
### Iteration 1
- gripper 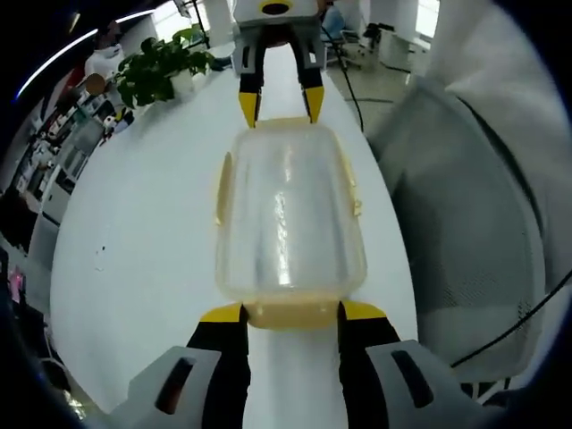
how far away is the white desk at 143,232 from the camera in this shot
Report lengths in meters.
0.275

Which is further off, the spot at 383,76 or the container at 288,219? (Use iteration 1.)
spot at 383,76


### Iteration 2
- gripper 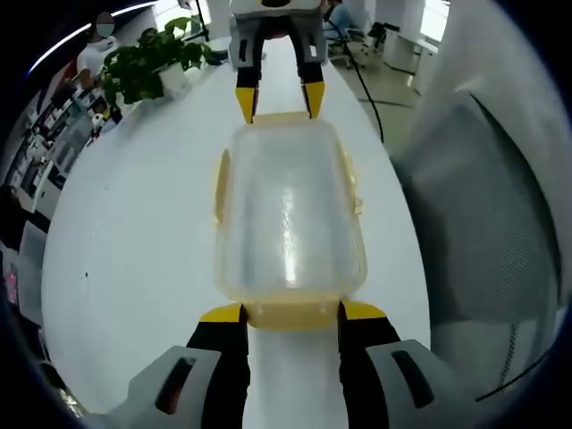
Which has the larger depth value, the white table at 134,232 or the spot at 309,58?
white table at 134,232

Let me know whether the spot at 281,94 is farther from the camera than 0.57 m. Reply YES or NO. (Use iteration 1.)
NO

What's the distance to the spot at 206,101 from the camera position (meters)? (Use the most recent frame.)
0.384

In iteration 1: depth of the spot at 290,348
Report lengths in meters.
0.187

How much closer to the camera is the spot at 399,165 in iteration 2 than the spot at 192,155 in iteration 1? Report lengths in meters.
0.085

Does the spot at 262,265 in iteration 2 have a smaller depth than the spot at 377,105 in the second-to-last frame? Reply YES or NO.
YES

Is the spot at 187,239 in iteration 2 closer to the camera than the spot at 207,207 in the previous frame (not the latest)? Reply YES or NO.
YES

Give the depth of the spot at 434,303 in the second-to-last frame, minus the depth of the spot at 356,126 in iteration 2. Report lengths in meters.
-0.125

